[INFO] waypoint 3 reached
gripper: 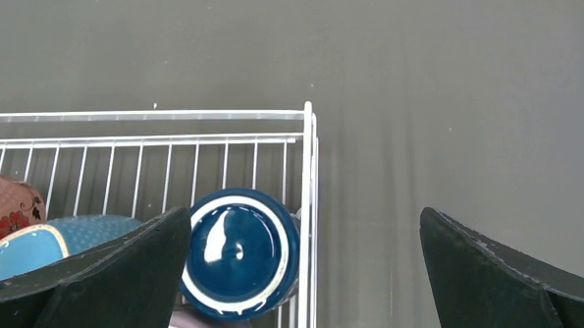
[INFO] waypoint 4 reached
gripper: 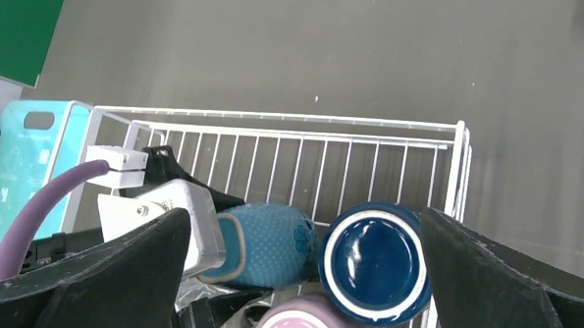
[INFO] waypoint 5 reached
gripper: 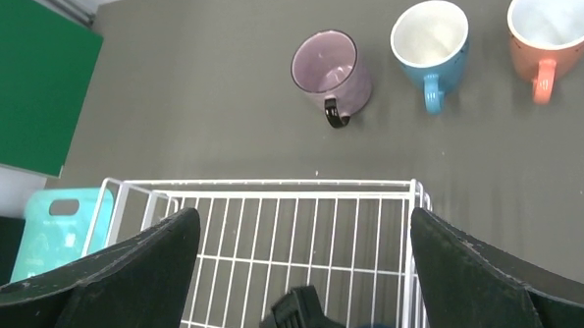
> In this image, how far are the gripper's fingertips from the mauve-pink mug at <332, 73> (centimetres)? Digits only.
44.4
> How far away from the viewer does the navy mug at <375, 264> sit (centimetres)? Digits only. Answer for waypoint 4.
25.7
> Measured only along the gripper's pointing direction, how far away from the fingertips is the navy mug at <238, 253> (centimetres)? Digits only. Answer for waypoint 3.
3.1
